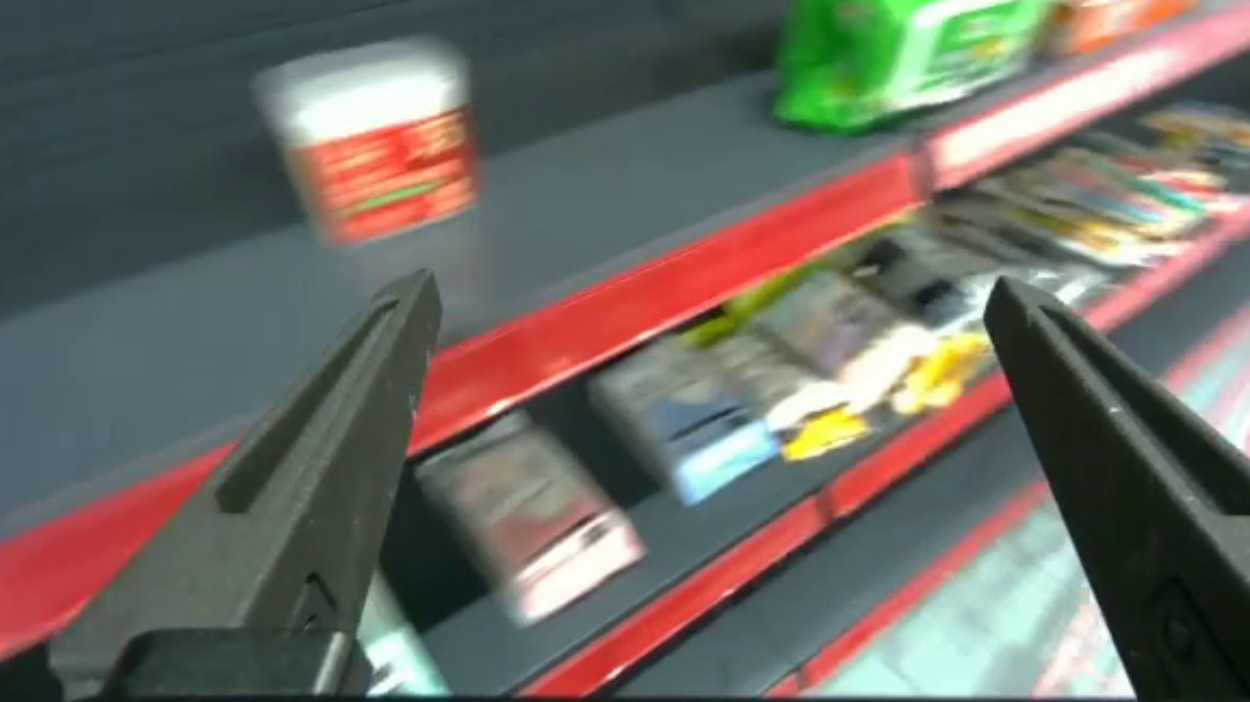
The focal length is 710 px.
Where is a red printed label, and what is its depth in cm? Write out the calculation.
Location: (388, 174)
Opposite edges: (314, 199), (472, 159)
Size in the image = √((472 - 314)² + (199 - 159)²) = 163 px
Real size ≈ 8.7 cm
Depth = focal length × real size / size in the image = 710 × 8.7 / 163 = 37.9 cm
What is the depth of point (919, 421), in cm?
82.8
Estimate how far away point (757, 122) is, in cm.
50.1
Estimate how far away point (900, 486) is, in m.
1.180
